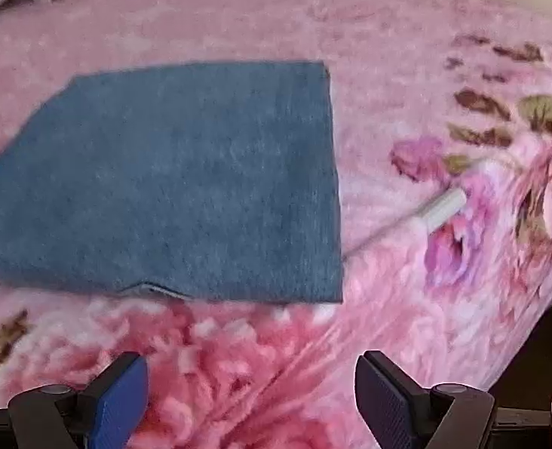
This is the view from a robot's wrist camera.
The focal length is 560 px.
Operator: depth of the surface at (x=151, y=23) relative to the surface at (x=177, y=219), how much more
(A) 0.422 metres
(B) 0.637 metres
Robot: A
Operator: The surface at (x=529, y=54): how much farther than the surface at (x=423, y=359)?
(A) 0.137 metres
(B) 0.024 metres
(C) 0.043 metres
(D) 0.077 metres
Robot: A
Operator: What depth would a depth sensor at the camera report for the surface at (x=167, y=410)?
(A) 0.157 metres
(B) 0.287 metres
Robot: B
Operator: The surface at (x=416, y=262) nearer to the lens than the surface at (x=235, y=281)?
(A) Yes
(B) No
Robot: B
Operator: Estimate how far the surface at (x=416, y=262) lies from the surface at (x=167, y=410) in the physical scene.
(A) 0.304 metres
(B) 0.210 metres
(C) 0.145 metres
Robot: B
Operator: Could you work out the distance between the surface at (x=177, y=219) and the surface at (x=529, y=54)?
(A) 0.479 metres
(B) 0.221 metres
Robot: A
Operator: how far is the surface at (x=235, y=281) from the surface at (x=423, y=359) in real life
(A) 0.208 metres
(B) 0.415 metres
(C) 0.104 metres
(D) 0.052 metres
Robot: A
